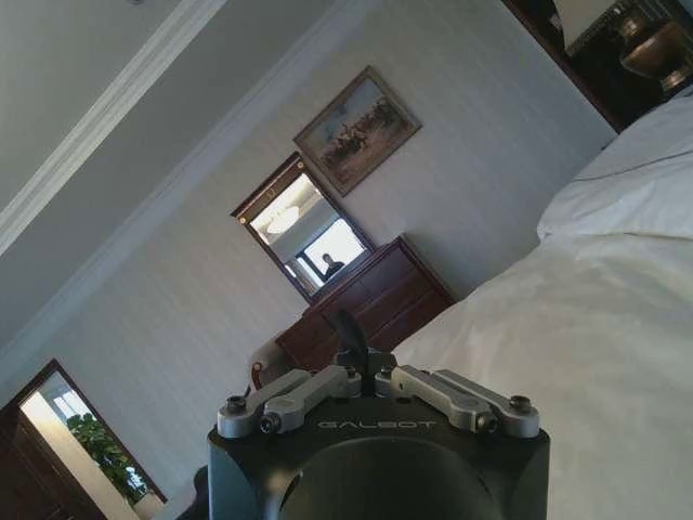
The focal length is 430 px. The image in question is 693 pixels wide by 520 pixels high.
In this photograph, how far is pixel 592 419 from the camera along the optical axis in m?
0.418

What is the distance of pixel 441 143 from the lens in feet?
10.245

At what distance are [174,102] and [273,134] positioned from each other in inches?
32.66

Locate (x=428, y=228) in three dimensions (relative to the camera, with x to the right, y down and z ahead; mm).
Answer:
(650, -268, 3210)

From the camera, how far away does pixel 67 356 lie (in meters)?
3.945

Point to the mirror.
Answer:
[304, 230]

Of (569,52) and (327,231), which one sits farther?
(327,231)

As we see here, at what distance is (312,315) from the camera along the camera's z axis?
9.728ft

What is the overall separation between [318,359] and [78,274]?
7.524ft

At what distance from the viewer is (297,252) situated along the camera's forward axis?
3.400 meters

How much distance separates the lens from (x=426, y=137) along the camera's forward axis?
10.297 ft

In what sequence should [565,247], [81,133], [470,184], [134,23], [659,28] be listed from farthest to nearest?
[470,184], [81,133], [134,23], [659,28], [565,247]

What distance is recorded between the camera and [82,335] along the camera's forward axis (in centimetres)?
388.7

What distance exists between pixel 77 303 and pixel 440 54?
12.279 feet

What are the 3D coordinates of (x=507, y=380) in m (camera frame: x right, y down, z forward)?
(0.234, 0.167, 0.600)

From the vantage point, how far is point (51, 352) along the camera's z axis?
13.030 feet

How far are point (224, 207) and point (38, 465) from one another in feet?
10.180

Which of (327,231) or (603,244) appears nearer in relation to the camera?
(603,244)
